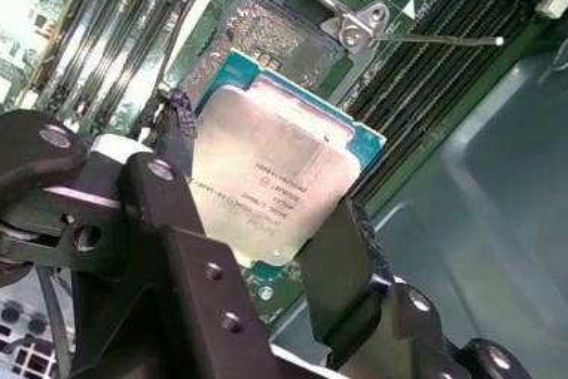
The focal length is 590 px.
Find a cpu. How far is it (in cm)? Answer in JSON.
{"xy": [277, 174], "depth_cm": 15.1}
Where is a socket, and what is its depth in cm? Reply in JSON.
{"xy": [284, 31], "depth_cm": 24.5}
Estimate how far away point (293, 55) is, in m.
0.25
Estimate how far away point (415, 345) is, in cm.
10.3
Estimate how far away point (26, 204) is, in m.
0.10
